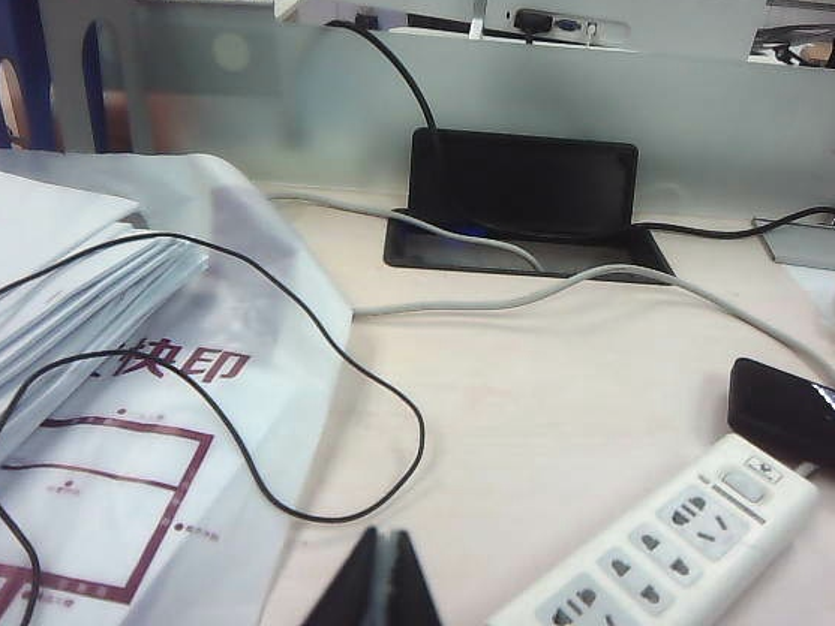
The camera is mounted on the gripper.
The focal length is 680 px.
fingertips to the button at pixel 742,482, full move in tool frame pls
Right 6.4 inches, down 7.8 inches, forward 7.9 inches
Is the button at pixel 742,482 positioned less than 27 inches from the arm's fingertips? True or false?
True
